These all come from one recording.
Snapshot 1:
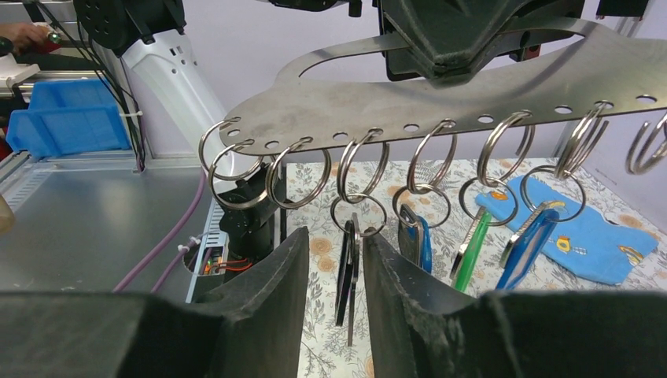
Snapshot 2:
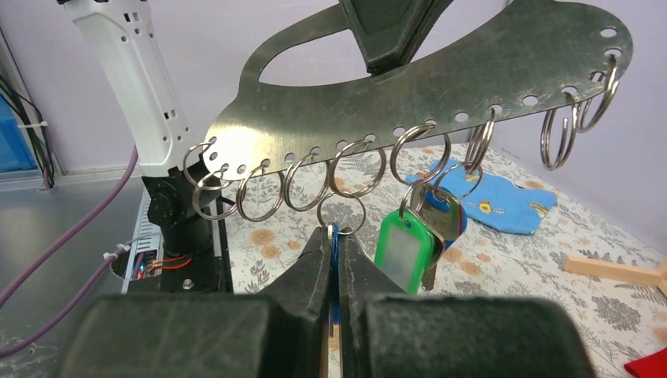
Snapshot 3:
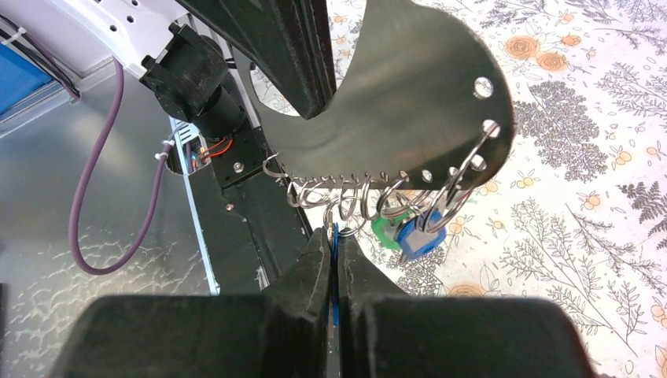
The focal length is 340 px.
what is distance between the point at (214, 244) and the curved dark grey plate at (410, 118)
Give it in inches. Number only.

15

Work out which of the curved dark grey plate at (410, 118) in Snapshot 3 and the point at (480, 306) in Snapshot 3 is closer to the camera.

point at (480, 306) in Snapshot 3

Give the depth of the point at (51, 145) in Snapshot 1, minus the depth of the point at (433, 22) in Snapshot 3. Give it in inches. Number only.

26

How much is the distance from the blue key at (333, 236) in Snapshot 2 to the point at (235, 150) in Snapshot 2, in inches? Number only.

2

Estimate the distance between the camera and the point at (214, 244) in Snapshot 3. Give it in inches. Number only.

16

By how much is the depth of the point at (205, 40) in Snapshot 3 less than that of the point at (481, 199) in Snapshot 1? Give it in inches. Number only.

12

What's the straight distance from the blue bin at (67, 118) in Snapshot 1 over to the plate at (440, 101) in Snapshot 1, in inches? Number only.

34

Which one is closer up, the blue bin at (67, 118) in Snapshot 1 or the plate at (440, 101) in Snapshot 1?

plate

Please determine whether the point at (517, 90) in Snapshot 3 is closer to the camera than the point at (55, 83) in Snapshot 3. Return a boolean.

True

